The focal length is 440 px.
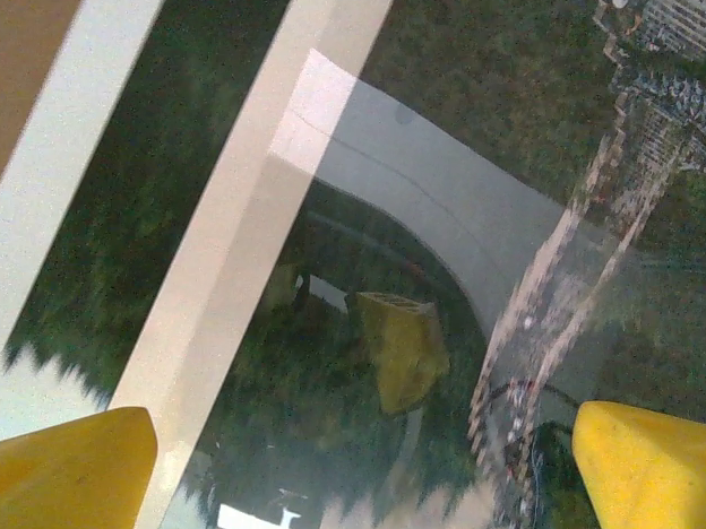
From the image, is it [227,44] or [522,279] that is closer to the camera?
[227,44]

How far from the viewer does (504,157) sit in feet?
0.446

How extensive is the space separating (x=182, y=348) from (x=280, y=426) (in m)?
0.035

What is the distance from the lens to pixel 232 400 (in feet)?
0.406

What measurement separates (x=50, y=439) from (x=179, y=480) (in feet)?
0.181

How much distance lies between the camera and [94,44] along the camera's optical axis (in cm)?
11.2

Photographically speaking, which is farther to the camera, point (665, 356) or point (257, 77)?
point (665, 356)

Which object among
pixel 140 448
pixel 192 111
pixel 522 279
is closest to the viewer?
pixel 140 448

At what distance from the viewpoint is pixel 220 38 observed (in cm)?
11.8

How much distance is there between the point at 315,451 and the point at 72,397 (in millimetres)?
67

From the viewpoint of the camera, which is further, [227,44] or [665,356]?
[665,356]

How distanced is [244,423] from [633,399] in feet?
0.427

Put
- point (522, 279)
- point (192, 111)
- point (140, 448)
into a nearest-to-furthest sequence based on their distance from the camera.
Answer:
point (140, 448)
point (192, 111)
point (522, 279)

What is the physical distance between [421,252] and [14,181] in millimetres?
110

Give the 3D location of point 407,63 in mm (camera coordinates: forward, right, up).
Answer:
(128, 16, 59)

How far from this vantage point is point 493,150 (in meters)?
0.135

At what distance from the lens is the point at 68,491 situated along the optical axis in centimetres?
6.8

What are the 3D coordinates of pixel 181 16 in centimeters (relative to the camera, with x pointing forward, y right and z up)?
(11.6, -4.5, 6.6)

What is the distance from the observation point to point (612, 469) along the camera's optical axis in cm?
8.1

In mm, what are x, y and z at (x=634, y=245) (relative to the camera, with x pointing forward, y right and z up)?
(147, 95, 6)

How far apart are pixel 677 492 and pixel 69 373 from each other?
0.435ft

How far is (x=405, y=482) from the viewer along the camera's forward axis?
0.135 metres

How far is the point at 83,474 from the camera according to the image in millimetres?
72
